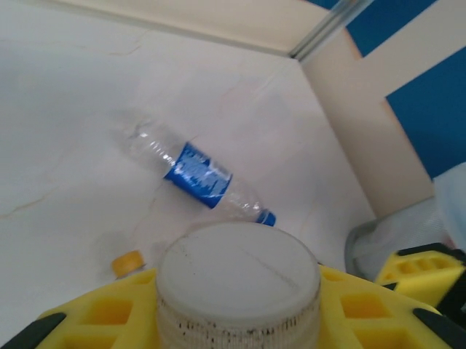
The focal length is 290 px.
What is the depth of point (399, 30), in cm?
61.9
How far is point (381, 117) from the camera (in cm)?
67.0
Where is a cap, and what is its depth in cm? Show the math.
Location: (127, 263)
Opposite edges: (113, 270), (142, 256)
Apparent size = √((142 − 113)² + (270 − 256)²) = 32 px
Physical size ≈ 3.0 cm
Distance from the camera = focal length × physical size / apparent size = 290 × 3.0 / 32 = 27.2 cm
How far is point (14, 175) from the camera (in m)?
0.292
